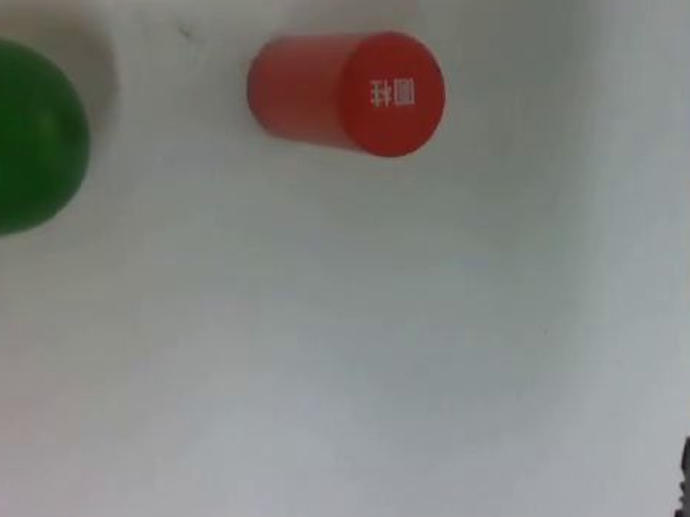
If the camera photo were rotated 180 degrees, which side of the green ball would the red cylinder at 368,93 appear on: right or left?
left
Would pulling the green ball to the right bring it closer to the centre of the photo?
yes
